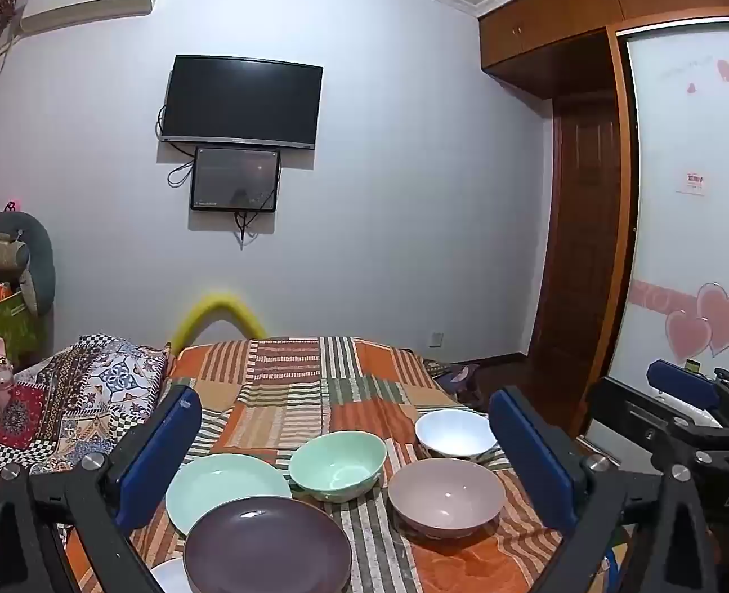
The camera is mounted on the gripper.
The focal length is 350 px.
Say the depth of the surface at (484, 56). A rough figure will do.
1789 millimeters
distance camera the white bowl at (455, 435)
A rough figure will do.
586 millimeters
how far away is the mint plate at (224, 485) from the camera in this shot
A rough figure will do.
438 millimeters
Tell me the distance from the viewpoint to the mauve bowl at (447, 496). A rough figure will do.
428 millimeters
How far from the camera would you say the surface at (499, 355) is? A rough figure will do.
2446 millimeters
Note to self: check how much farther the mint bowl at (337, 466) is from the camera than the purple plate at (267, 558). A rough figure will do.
193 millimeters
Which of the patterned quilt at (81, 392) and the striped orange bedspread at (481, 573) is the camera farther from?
the patterned quilt
